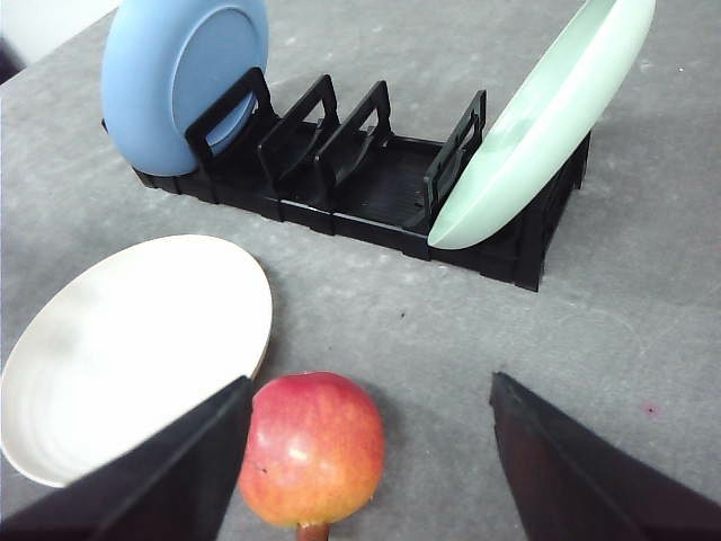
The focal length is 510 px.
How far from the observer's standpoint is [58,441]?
349 mm

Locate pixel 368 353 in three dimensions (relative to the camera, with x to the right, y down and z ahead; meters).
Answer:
(-0.001, 0.057, 0.343)

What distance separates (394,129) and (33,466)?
15.49 inches

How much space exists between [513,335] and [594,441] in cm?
24.4

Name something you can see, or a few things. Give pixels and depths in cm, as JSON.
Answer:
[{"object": "black rack", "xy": [372, 186], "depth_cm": 43.9}, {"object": "pomegranate", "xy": [312, 450], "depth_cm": 23.7}]

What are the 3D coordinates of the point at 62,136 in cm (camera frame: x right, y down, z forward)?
(-37.3, -16.0, 62.1)

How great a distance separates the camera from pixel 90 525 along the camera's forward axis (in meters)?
0.067

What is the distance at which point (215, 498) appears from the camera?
10.2cm

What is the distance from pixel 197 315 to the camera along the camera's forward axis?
395 millimetres

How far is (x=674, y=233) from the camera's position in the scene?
35.3 centimetres

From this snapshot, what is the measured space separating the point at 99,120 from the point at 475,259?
521 millimetres

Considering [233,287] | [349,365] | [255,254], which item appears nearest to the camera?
[349,365]

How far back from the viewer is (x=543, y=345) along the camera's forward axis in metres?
0.321

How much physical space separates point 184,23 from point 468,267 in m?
0.271

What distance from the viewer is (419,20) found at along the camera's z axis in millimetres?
621

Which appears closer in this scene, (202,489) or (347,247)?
(202,489)

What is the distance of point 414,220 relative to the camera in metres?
0.379

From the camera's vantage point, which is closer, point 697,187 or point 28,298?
point 697,187
